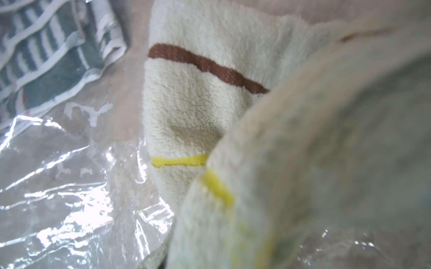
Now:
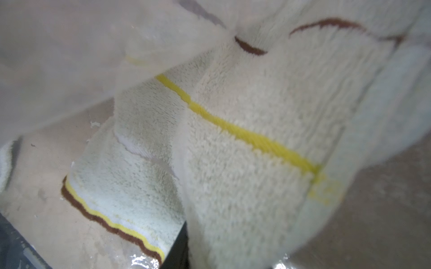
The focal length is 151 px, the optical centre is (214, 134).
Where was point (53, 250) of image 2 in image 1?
out of view
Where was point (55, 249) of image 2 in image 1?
out of view
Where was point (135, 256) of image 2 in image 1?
out of view
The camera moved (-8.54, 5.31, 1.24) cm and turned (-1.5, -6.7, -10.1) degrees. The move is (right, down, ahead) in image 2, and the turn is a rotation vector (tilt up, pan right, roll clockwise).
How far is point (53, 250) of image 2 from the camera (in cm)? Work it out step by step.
Match in image 1: out of view, so can't triangulate
Depth: about 19.4 cm
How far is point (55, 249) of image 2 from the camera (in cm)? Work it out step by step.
Match in image 1: out of view, so can't triangulate
Depth: about 19.2 cm
